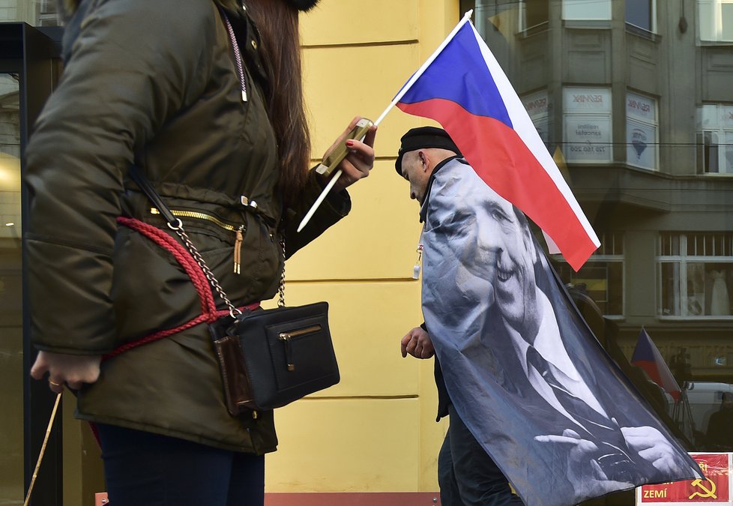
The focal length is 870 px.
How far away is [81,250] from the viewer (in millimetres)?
1400

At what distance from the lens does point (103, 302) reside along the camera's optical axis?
4.68 ft

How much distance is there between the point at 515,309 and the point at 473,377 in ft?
1.00

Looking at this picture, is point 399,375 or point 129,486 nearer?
point 129,486

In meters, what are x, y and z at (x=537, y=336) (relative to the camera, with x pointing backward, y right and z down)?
(-3.30, 0.65, 0.32)

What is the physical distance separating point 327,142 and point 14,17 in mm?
1829

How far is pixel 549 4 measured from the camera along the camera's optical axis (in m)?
4.73

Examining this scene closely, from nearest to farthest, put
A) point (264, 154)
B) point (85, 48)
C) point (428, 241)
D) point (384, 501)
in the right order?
point (85, 48)
point (264, 154)
point (428, 241)
point (384, 501)

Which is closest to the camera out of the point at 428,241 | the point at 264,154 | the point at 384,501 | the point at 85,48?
the point at 85,48

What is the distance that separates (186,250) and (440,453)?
8.21ft

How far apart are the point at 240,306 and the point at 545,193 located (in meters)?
1.25

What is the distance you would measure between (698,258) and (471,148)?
2367 mm

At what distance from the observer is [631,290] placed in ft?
15.0

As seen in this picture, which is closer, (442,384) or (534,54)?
(442,384)

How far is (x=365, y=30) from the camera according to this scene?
4555 millimetres

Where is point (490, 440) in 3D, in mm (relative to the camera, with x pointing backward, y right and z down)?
(-3174, 451, 682)

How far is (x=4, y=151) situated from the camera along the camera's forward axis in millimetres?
4715

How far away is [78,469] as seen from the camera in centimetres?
462

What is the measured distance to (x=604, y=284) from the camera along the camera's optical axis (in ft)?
15.1

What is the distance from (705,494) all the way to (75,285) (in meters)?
3.77

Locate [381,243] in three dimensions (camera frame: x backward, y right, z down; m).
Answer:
(-4.54, 0.08, -0.05)

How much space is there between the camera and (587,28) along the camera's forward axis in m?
4.70

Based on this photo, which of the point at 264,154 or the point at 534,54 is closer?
the point at 264,154
